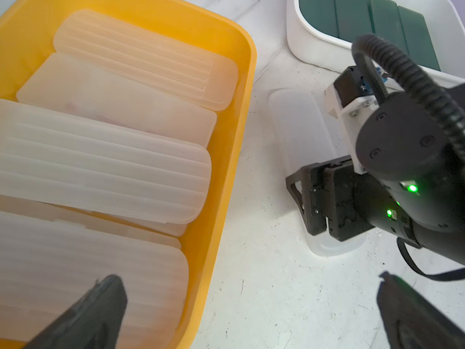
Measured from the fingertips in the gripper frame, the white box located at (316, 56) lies 9.6 cm right, 2.0 cm up and 36.5 cm forward.
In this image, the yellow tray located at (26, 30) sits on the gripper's left.
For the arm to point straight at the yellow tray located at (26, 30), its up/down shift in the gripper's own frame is 6.6 cm up.
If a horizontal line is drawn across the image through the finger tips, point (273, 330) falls below it.
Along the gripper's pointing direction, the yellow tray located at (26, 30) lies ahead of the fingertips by 22.9 cm.
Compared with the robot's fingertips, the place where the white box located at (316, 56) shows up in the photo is higher.
